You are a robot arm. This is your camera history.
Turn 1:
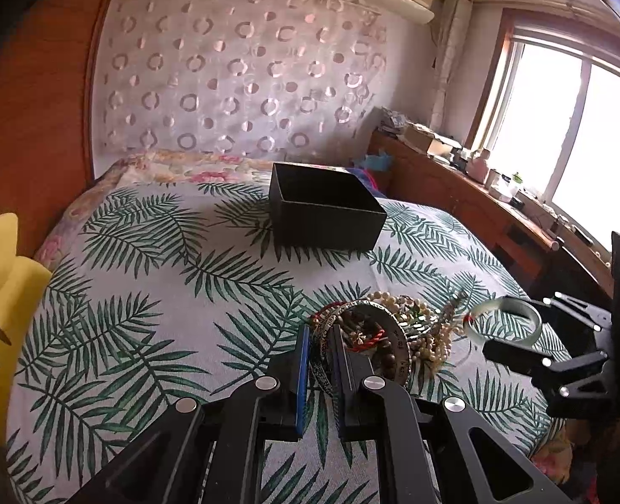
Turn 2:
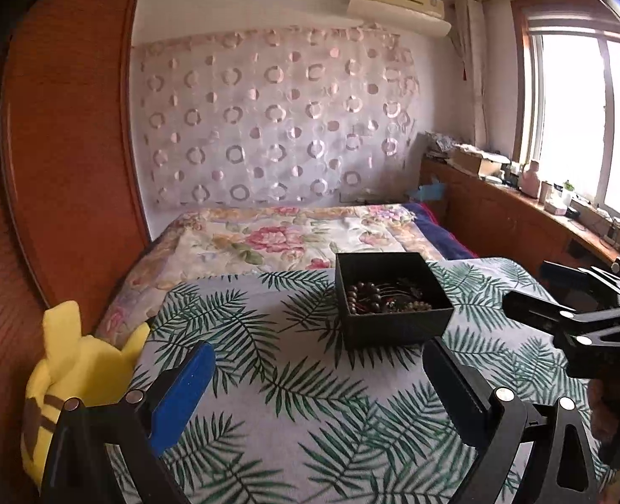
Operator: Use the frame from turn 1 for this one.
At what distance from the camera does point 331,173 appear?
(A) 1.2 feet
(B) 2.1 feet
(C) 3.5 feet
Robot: A
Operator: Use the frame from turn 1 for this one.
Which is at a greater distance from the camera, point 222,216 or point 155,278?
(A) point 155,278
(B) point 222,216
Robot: B
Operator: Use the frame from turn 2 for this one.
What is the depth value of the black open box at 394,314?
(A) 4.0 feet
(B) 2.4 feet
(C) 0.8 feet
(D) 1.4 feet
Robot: C
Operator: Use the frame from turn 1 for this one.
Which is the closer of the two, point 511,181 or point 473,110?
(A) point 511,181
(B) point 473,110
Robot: A
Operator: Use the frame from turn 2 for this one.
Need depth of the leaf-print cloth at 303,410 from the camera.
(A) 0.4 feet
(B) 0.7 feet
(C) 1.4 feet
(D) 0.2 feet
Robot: B
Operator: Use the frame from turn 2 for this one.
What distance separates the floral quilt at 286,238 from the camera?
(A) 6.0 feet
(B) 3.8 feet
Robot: B
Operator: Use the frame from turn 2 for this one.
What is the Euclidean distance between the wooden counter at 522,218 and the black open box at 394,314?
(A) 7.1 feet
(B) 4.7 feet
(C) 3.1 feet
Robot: B
